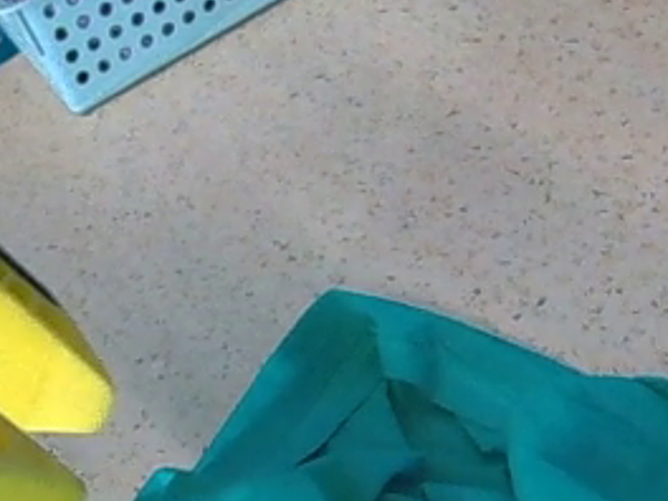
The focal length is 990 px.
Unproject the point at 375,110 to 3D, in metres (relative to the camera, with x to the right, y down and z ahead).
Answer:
(0.020, -0.073, 0.528)

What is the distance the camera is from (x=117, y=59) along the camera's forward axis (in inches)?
23.11

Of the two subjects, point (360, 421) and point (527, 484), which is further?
point (360, 421)

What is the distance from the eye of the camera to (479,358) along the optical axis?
1.208ft

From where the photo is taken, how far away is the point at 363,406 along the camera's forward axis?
37.8 cm

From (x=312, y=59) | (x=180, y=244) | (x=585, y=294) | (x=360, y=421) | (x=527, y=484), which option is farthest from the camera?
(x=312, y=59)

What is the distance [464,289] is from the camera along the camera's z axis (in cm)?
42.4

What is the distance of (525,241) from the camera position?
43.7 cm

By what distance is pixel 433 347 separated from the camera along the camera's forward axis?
0.376 meters

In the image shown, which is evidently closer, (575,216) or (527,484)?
(527,484)

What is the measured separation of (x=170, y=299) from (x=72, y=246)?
0.262ft

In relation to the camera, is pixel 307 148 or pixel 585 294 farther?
pixel 307 148

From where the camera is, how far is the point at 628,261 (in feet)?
1.361

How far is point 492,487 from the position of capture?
334 mm

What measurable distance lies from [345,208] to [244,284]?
0.204ft

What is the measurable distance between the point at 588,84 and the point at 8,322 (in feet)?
1.095

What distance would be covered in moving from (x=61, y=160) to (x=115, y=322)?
15.0 centimetres

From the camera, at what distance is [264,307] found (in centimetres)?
44.4

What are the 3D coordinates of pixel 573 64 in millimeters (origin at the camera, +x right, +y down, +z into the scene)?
(117, -92, 515)

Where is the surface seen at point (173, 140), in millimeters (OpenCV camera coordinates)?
(-91, -62, 555)

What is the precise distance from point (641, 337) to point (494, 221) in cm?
8.9

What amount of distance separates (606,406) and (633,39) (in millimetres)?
261

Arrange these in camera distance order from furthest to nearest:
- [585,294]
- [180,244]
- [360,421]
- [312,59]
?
[312,59]
[180,244]
[585,294]
[360,421]
